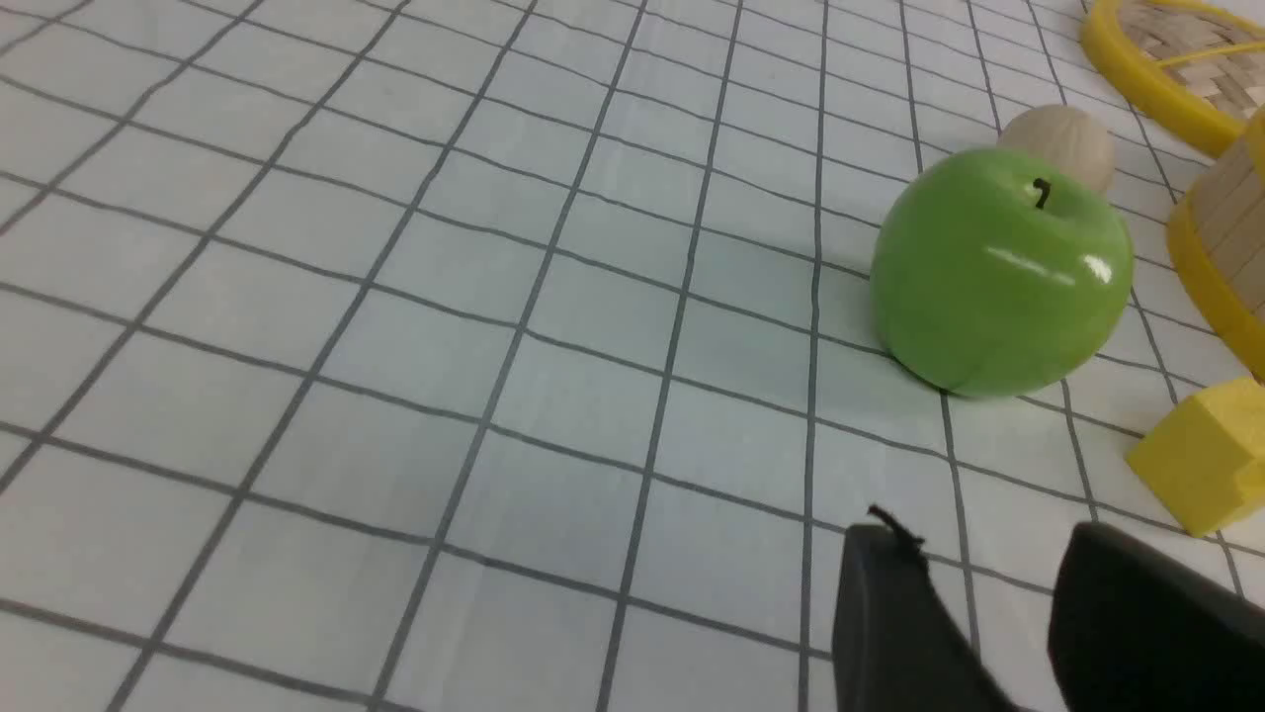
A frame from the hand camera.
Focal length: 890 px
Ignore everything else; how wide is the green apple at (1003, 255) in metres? 0.077 metres
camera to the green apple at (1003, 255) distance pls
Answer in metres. 0.268 metres
